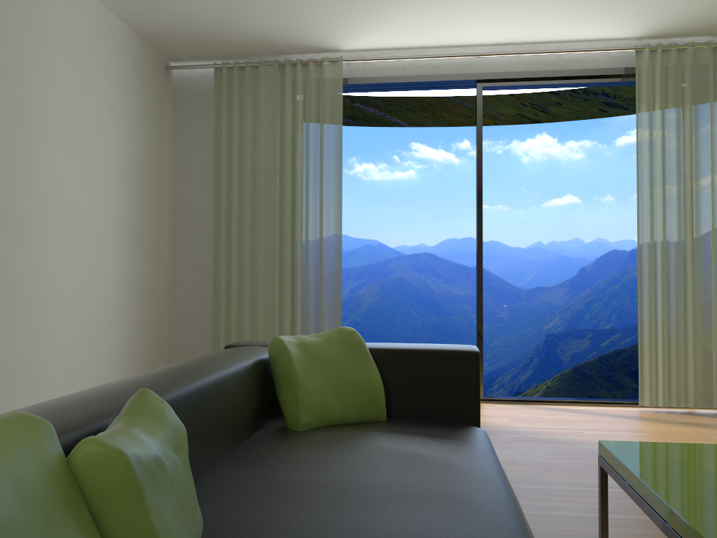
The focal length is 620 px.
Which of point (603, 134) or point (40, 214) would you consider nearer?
point (40, 214)

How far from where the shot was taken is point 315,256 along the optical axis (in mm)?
4699

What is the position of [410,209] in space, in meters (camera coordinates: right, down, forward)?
(0.91, -1.04, 10.88)

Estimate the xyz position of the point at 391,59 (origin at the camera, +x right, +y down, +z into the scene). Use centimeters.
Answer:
(25, -157, 465)

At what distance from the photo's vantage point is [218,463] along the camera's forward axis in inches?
66.7

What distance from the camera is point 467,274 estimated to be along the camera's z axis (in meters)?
10.8

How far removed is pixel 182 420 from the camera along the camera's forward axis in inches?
57.1

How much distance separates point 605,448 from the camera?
2001 millimetres

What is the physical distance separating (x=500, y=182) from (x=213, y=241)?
7.09m

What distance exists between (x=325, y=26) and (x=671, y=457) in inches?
136

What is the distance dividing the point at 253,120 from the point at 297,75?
0.48 m

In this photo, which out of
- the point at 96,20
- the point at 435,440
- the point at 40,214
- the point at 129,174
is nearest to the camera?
the point at 435,440

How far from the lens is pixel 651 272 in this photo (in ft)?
14.4

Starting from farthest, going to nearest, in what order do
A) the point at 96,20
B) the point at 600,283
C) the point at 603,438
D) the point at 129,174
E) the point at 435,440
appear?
the point at 600,283, the point at 129,174, the point at 96,20, the point at 603,438, the point at 435,440

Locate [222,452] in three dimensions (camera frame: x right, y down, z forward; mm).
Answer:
(-378, 508, 1721)

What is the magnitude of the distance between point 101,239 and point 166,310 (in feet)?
3.59

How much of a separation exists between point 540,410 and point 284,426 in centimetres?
274

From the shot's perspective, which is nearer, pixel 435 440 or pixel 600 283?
pixel 435 440

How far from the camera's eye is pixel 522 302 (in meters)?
10.6

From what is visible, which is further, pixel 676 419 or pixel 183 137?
pixel 183 137

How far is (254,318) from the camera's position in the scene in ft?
15.6

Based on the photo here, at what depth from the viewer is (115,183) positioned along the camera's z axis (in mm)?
4086

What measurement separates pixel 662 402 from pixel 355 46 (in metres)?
3.36
